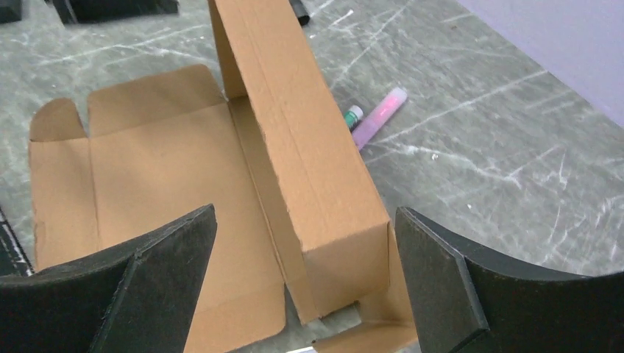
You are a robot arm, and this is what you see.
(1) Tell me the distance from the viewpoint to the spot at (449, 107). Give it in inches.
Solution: Around 17.9 inches.
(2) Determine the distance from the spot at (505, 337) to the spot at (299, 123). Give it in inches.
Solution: The distance is about 7.0 inches.
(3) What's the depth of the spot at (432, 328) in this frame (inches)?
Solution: Estimated at 4.0 inches.
